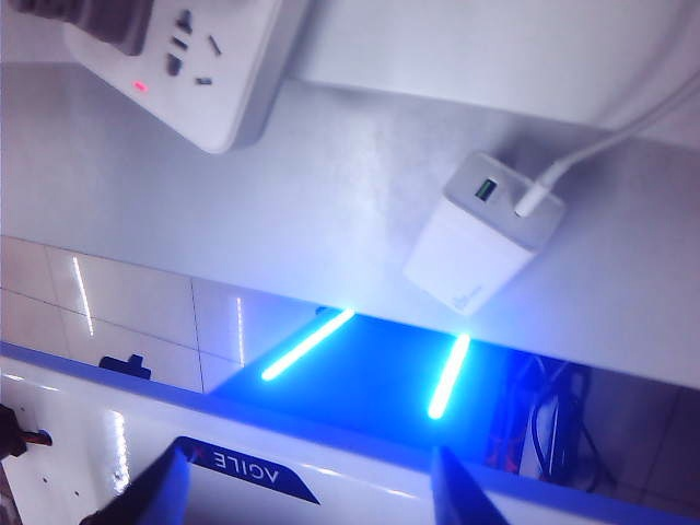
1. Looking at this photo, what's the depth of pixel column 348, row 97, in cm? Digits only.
25.8
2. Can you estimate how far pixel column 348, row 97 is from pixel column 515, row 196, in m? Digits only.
0.105
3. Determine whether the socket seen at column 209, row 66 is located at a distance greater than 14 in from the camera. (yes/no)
no
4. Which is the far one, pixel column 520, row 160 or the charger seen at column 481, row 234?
pixel column 520, row 160
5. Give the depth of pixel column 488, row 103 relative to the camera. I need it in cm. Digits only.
17.8
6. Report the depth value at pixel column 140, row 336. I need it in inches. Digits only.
63.0
